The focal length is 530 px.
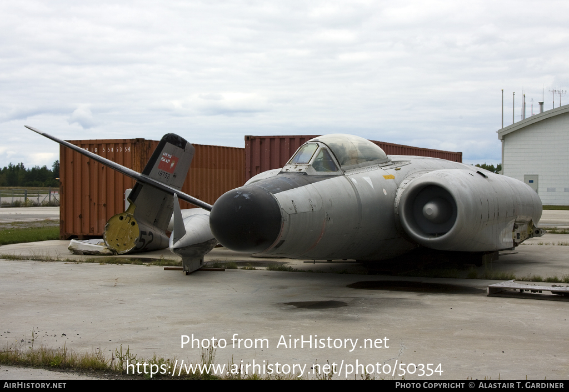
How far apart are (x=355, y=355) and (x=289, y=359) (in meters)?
0.60

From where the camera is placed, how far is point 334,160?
8133mm

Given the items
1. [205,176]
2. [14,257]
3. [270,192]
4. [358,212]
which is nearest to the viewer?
[270,192]

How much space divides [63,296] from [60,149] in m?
11.3

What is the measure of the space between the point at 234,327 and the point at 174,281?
3.70m

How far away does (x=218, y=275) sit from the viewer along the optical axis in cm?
995

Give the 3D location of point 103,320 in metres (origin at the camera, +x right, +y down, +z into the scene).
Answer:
(-2.12, 1.46, 6.19)

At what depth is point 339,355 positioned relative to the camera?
4.72 meters

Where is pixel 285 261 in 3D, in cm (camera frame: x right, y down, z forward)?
(3, 155, 1244)

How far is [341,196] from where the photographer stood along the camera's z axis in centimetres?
757

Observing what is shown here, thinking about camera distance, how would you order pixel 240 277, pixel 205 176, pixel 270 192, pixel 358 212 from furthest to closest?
pixel 205 176 → pixel 240 277 → pixel 358 212 → pixel 270 192

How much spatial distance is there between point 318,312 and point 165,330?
75.6 inches

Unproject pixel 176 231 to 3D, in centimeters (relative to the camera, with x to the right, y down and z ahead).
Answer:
(-188, 62, 923)

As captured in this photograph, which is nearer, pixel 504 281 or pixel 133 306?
pixel 133 306

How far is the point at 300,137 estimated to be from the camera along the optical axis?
1565 cm

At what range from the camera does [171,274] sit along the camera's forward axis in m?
10.1

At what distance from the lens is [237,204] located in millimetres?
6164

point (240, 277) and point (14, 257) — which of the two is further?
point (14, 257)

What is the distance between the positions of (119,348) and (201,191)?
1214 cm

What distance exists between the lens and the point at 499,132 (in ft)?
136

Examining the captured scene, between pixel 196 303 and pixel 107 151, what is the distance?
11.3 metres

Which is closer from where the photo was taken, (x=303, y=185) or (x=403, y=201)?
(x=303, y=185)

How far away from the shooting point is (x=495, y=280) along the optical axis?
928 centimetres
